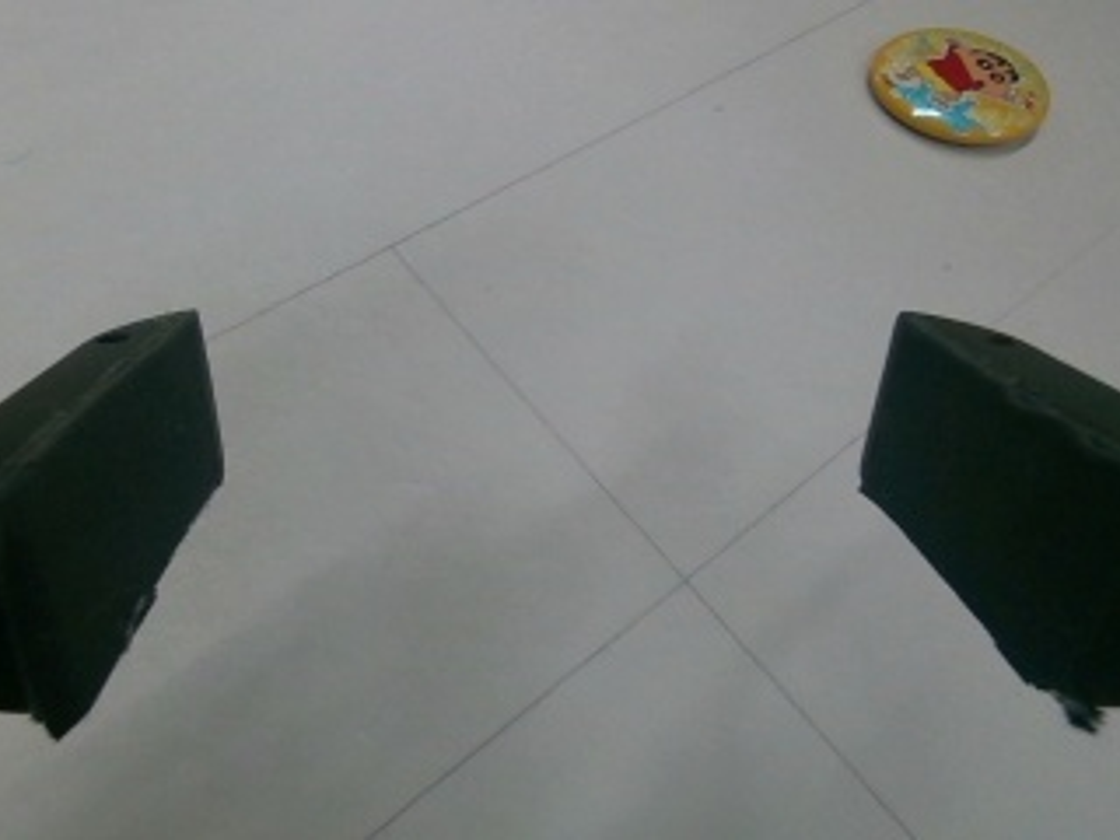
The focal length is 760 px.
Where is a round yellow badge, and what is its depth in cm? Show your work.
Location: (960, 89)
Edges: (877, 59), (1043, 115)
Apparent span = sqrt((1043 - 877)**2 + (115 - 59)**2) = 175 px
Real span ~ 4.2 cm
Distance from the camera = focal length * real span / apparent span = 760 * 4.2 / 175 = 18.2 cm
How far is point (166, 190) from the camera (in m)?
0.172
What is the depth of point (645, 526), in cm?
13.7
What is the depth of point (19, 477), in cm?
6.3
